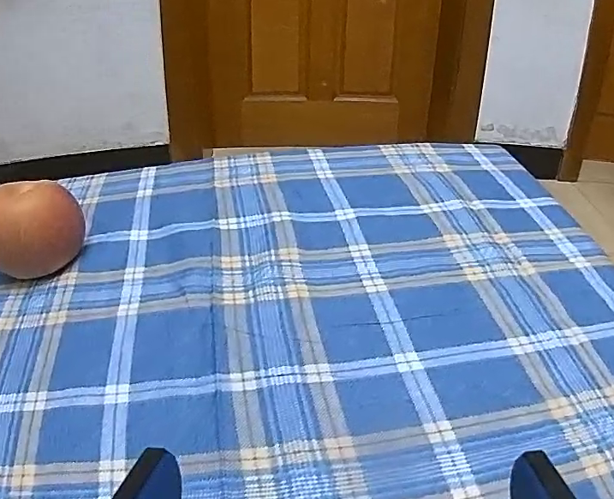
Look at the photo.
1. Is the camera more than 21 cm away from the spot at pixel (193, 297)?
Yes.
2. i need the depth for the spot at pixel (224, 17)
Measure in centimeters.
162.9 cm.
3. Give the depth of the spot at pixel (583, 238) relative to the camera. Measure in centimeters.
36.3 cm.
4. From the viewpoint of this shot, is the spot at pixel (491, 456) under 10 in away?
Yes.
